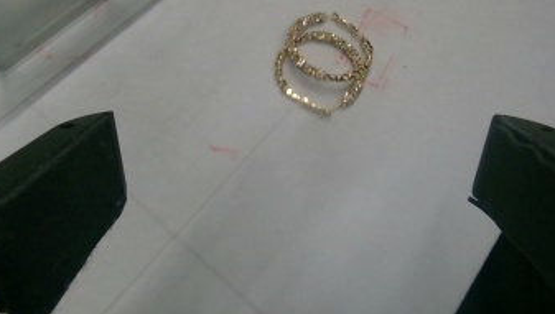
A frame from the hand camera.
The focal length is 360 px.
Who is nearer to the camera, the spot at (x=513, y=211) or the spot at (x=544, y=68)?
Answer: the spot at (x=513, y=211)
Please estimate how far the earrings @ (x=325, y=63) lies from the spot at (x=544, y=68).
Answer: 0.121 m
Determine whether the spot at (x=287, y=150) is located at a distance greater than 0.1 m from the camera. Answer yes or no.
Answer: yes
